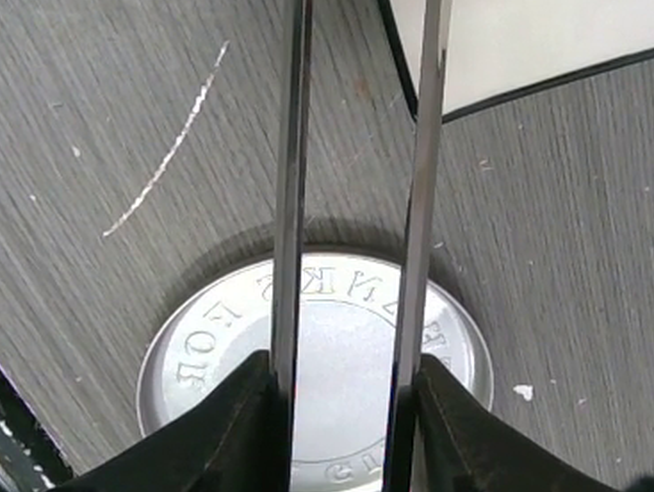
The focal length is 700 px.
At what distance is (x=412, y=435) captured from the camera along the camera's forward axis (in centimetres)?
10.2

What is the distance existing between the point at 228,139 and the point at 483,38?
8.7cm

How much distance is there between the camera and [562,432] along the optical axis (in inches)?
12.00

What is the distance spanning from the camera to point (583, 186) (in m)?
0.249

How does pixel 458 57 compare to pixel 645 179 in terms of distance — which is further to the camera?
pixel 645 179

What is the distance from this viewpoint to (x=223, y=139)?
233 millimetres

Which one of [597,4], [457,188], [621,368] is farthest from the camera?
[621,368]

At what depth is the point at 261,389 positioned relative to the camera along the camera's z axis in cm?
11.5

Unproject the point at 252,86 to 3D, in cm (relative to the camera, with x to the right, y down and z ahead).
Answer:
(-2.3, -5.0, 22.5)

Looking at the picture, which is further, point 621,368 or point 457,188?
point 621,368

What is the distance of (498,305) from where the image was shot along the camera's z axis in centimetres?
27.1

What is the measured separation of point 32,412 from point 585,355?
0.226 meters

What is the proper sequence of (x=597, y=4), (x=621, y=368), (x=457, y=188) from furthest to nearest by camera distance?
1. (x=621, y=368)
2. (x=457, y=188)
3. (x=597, y=4)

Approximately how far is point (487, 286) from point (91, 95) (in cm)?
15.5

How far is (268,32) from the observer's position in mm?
218

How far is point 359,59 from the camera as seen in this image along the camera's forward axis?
0.735 ft

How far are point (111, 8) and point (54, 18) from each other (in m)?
0.017

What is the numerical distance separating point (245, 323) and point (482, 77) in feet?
0.407

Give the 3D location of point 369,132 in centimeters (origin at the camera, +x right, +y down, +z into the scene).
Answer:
(1.4, -3.8, 23.5)

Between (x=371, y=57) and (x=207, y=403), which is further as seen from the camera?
(x=371, y=57)

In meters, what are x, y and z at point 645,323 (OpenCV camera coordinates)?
(0.131, 0.032, 0.280)

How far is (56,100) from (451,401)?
17.1 centimetres

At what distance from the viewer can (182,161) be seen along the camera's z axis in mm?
235
